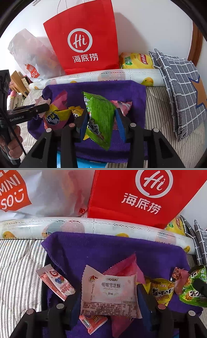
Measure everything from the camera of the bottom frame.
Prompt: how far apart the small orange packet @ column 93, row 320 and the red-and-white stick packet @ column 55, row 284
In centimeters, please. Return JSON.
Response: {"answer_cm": 7.4}

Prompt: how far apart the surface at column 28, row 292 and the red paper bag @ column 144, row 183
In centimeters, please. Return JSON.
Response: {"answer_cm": 29.5}

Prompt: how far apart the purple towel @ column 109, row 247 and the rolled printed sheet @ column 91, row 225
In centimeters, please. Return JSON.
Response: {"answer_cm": 5.7}

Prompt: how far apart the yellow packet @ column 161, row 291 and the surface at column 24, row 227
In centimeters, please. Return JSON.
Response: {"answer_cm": 27.7}

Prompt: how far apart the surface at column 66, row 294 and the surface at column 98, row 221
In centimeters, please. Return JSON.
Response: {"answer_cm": 14.1}

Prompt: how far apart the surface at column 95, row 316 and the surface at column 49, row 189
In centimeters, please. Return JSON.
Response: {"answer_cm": 21.7}

